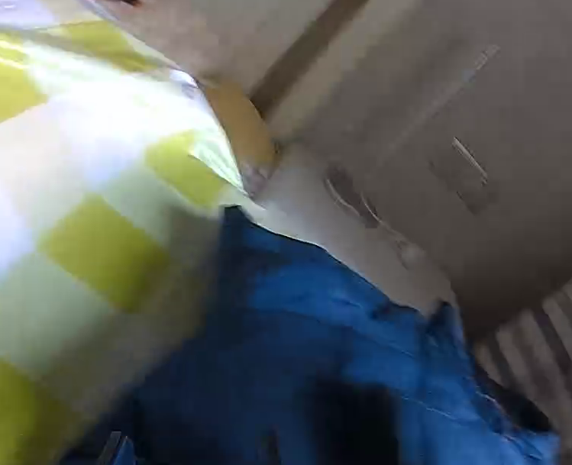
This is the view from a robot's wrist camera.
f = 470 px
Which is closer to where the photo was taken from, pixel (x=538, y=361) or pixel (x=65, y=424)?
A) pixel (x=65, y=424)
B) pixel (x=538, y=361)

A

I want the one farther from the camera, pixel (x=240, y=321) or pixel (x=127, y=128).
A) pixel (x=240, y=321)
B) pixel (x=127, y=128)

B

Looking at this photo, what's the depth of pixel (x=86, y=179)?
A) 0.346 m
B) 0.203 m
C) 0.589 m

B

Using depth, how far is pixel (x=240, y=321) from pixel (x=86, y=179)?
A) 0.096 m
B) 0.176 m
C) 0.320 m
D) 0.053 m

A

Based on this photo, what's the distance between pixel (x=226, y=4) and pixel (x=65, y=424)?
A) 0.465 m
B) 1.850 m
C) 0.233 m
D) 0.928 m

D

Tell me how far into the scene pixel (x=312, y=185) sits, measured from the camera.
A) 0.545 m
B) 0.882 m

B

